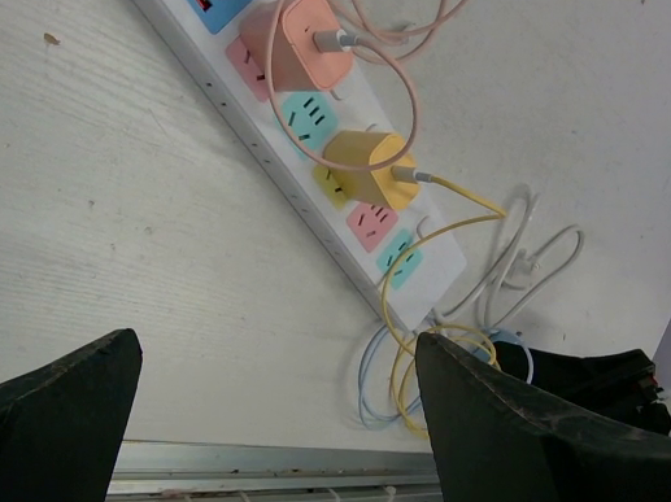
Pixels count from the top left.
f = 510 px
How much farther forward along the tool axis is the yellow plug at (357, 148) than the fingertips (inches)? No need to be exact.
6 in
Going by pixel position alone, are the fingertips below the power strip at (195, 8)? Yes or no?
yes
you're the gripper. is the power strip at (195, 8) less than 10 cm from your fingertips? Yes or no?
no
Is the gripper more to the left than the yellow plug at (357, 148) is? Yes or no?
yes
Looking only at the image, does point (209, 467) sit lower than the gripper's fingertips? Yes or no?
yes
